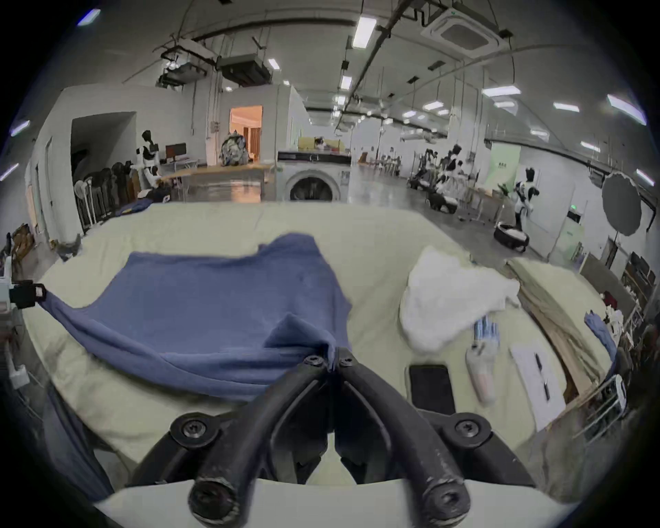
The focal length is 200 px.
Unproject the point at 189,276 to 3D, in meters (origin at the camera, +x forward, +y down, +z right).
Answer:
(0.411, 0.030, -0.354)

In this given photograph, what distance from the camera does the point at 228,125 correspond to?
15.356ft

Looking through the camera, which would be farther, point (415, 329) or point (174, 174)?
point (174, 174)

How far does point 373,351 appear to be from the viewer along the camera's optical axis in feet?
1.003

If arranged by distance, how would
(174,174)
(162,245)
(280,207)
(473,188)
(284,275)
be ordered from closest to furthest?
(284,275)
(162,245)
(280,207)
(174,174)
(473,188)

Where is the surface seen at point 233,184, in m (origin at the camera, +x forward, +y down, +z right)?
(1.416, -0.667, -0.802)

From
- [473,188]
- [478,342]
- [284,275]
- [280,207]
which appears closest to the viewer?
[478,342]

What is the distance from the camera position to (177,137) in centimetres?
368.1

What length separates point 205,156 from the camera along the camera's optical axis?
449.8 centimetres

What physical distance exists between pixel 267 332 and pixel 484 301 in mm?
508

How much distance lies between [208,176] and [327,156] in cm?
92.2

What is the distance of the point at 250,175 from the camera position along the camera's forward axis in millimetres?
1313

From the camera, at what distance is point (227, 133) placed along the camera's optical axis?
4.808m

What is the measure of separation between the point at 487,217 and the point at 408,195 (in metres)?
2.309

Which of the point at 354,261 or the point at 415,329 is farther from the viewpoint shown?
the point at 354,261

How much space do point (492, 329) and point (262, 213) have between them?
2.946 ft

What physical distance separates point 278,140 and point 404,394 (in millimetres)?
6623

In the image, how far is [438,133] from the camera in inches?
227.24

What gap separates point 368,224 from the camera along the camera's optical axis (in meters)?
0.785

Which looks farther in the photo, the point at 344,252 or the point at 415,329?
the point at 344,252

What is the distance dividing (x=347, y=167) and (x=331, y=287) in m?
1.250

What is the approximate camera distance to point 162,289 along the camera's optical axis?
0.358 meters

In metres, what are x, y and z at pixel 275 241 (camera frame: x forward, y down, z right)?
(0.524, -0.062, -0.151)
